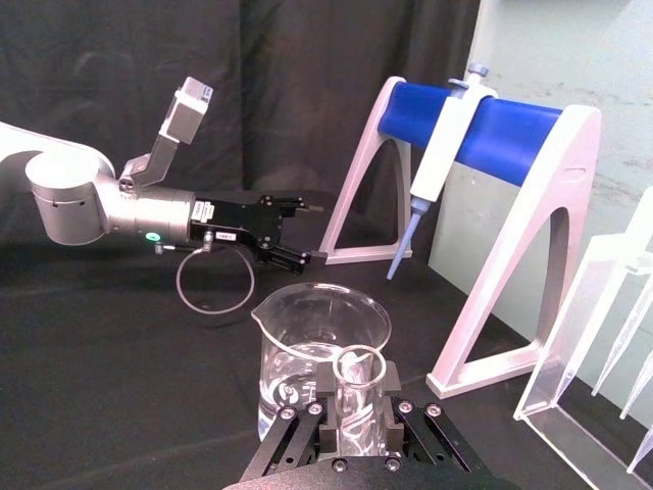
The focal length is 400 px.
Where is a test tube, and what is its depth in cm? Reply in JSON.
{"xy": [352, 413], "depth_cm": 14.0}
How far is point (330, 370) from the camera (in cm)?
14.9
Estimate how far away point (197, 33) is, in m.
0.712
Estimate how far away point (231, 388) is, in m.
0.373
